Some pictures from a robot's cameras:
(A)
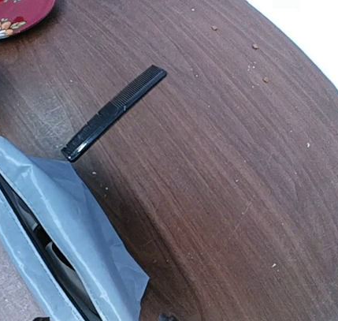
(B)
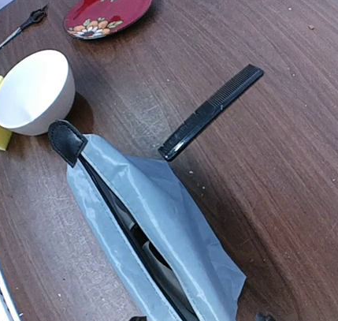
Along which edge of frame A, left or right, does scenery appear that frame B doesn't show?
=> Right
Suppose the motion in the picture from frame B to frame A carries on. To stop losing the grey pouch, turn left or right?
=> Left
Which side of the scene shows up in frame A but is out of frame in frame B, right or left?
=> Right
